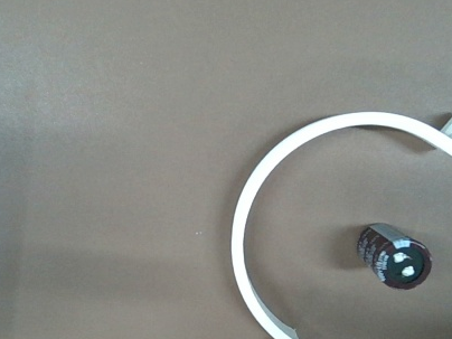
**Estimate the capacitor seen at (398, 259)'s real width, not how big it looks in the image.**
Somewhere near 2.8 cm.

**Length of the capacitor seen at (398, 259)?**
close to 4.7 cm

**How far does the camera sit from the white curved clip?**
Its depth is about 24.6 cm.

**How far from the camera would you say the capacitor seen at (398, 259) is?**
Close to 24.2 cm.

